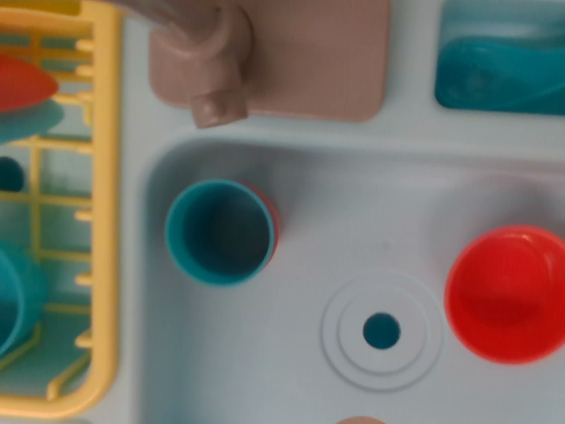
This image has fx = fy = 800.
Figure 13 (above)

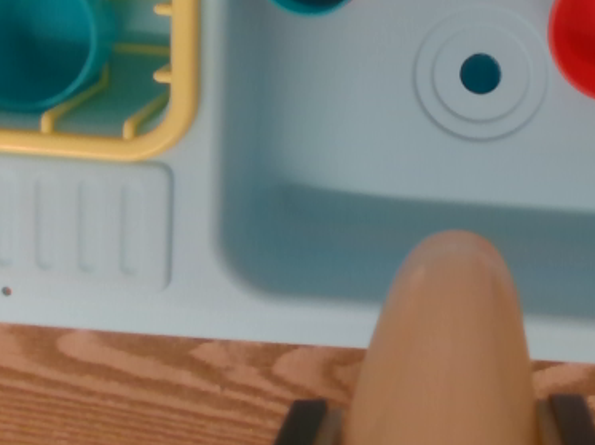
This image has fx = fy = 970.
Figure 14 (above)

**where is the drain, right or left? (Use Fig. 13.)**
right

